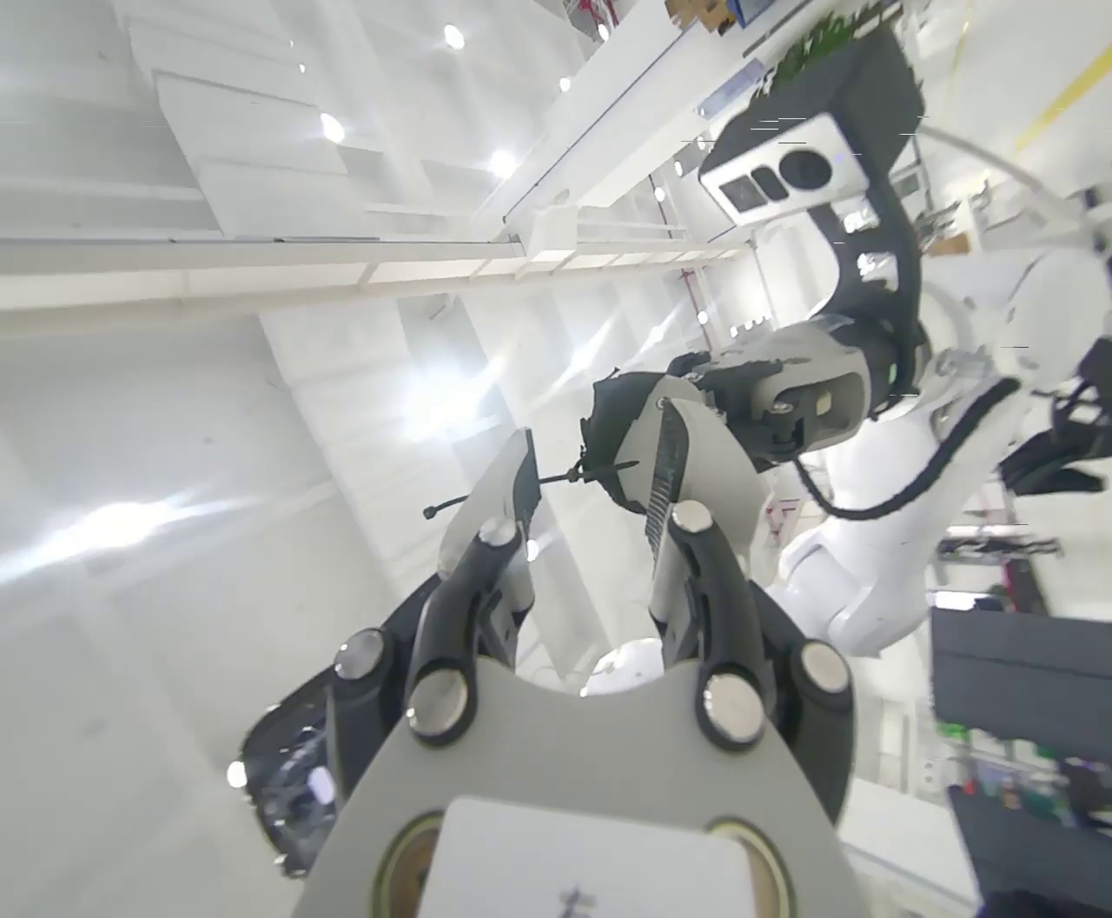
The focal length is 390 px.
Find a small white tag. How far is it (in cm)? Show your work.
Location: (504, 859)
Edges: (433, 857), (746, 857)
Size in the image = 746 - 433 = 313 px
Physical size: about 3.6 cm
Depth = focal length * physical size / size in the image = 390 * 3.6 / 313 = 4.5 cm
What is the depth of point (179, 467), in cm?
269.0
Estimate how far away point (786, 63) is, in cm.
403.6
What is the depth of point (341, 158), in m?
3.545
